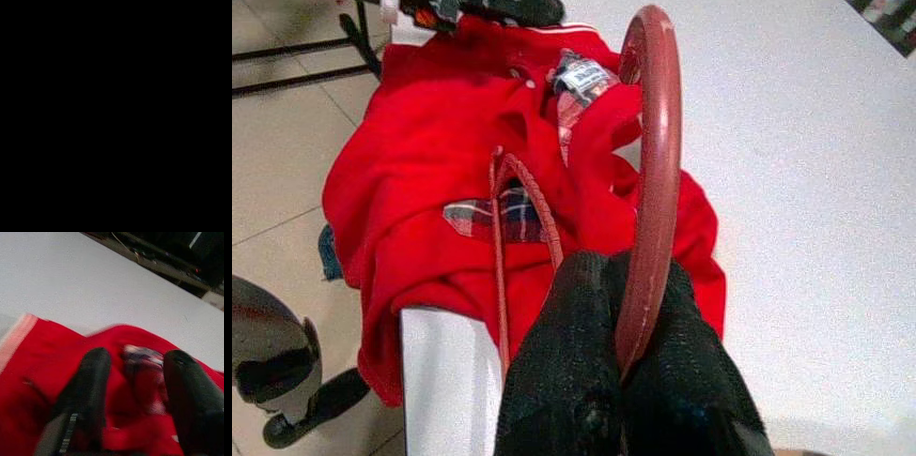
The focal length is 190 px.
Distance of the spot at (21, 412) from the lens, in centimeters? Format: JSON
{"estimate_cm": 11.3}
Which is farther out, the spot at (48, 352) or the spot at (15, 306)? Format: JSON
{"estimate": "spot at (15, 306)"}
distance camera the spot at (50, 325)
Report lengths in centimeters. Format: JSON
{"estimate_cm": 18.3}
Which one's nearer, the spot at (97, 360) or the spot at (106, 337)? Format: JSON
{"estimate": "spot at (97, 360)"}
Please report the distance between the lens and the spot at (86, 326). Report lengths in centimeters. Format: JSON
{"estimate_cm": 25.2}
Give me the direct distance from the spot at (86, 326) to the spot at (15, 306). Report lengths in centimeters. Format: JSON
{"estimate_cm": 8.5}
